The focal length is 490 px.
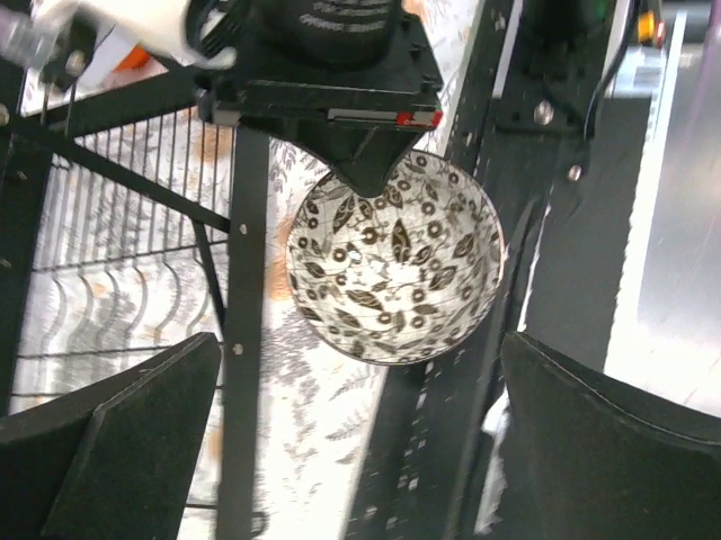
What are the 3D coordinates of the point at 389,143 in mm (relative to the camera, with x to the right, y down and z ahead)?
(15, -64, 246)

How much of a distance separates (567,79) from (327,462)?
0.35m

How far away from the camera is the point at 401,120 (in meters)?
0.20

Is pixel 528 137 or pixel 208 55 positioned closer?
pixel 208 55

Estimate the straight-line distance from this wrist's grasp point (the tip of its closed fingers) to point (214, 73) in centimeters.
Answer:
10.7

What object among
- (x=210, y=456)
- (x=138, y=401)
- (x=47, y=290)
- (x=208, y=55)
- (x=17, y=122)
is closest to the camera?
(x=138, y=401)

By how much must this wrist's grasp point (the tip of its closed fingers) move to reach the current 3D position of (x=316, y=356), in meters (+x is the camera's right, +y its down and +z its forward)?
(-0.037, 0.050, 0.249)

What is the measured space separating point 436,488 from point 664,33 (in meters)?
0.38

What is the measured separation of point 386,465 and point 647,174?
28.0 cm

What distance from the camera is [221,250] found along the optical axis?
0.41 m

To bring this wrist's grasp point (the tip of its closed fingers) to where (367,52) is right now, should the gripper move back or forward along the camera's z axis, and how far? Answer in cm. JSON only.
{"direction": "forward", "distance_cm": 3.3}

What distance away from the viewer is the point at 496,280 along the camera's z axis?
0.821 feet

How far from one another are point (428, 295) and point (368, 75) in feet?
0.48

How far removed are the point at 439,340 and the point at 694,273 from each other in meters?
0.19

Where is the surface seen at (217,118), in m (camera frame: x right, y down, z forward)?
(-0.053, -0.057, 0.183)

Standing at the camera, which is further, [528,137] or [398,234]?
[528,137]

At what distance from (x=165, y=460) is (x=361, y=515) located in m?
0.29

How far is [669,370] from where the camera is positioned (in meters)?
0.30

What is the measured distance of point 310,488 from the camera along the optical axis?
1.225ft

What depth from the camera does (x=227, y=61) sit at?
0.17 meters

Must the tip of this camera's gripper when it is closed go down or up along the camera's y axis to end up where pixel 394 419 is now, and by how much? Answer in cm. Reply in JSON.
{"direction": "down", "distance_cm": 9.2}

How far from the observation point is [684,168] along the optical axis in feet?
1.07

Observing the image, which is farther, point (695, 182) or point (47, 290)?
point (47, 290)

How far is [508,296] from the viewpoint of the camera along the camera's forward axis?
35.1 centimetres

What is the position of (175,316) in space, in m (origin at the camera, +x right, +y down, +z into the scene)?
(-0.175, 0.044, 0.460)

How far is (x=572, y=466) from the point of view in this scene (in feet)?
0.32

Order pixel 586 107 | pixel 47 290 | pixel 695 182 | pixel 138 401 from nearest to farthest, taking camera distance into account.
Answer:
pixel 138 401 < pixel 695 182 < pixel 586 107 < pixel 47 290
